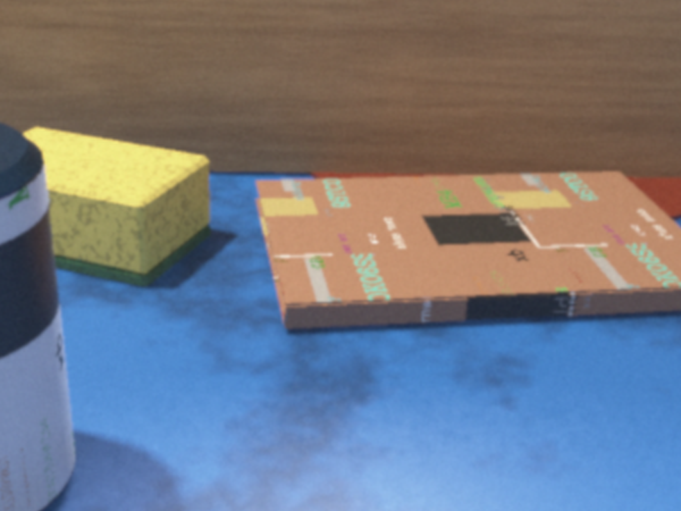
The estimated depth of the book seen at 479,249 from the camera is 46.4 cm.
The book seen at 479,249 lies at a distance from the sponge seen at 122,206 of about 15.8 cm.
The distance between the lens and the sponge seen at 122,206 is 43.3 cm.
